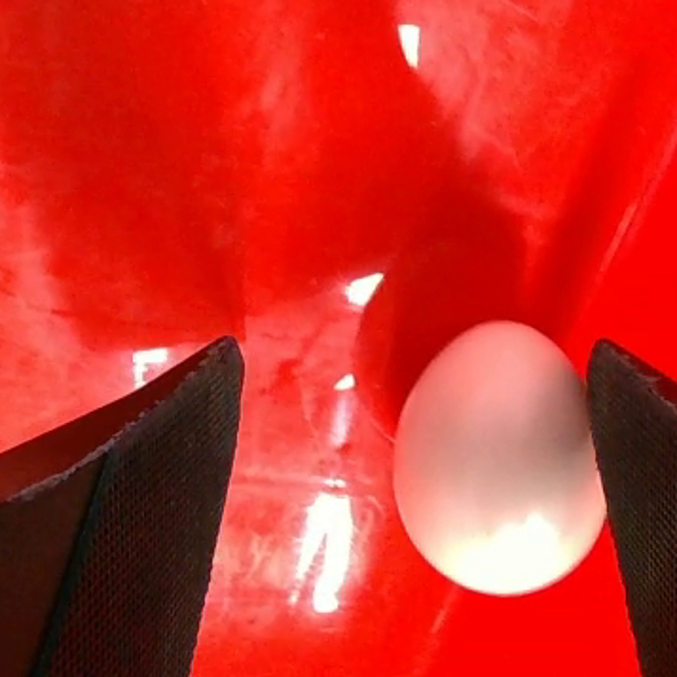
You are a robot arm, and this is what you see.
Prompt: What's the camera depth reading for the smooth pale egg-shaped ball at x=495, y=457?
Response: 14.3 centimeters

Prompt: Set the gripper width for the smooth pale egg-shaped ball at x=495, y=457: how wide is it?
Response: 4.2 centimeters

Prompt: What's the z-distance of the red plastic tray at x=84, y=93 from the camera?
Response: 12.9 centimeters

